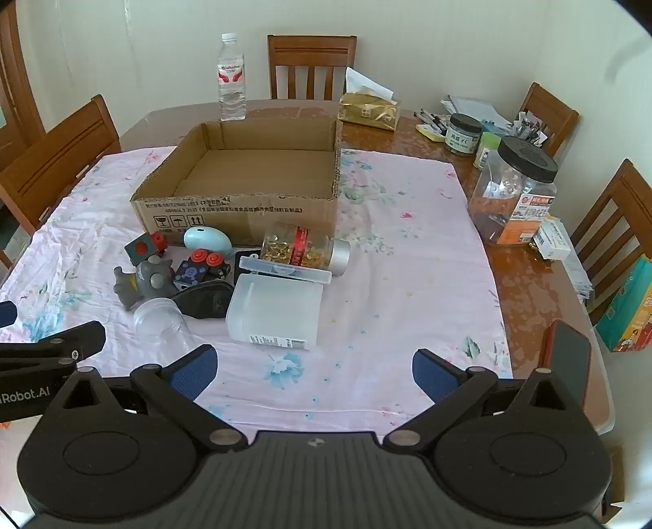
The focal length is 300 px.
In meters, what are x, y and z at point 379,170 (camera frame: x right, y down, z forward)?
(0.109, -0.186, 0.490)

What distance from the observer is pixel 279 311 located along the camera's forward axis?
0.270 m

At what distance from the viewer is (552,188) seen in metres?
0.304

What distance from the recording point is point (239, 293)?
0.278 metres

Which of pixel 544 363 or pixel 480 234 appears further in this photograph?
pixel 480 234

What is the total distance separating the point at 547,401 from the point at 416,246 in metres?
0.328

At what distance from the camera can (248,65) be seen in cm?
114.4

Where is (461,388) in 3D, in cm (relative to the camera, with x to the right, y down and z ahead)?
(4.1, 3.1, 7.5)

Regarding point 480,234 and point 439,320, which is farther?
point 480,234

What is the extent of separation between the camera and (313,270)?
28.1cm

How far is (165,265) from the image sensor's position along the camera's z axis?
1.034 feet

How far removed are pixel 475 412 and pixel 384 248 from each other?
318 millimetres

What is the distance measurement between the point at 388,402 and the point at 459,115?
58.8 cm

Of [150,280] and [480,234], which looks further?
[480,234]

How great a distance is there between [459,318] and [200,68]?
1.540m

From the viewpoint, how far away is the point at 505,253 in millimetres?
380

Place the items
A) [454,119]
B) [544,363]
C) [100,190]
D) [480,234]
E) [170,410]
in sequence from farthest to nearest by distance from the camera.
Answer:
[454,119], [100,190], [480,234], [544,363], [170,410]

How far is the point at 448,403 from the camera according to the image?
69mm

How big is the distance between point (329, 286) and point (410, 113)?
624mm

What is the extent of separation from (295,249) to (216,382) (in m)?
0.153

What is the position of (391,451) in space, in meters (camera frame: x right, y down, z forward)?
(0.015, 0.035, 0.053)

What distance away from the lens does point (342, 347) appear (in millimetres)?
291

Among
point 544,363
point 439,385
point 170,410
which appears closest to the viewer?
point 170,410
